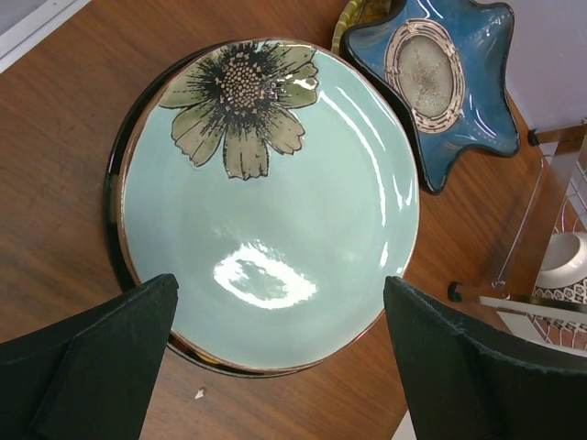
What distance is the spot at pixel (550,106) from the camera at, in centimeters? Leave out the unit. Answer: 45.3
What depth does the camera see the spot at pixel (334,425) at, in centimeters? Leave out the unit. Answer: 32.4
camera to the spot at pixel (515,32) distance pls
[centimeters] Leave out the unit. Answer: 40.8
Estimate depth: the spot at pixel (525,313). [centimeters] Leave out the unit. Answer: 34.7
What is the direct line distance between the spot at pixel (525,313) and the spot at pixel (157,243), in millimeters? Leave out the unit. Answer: 347
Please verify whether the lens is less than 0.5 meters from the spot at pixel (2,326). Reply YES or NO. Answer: YES
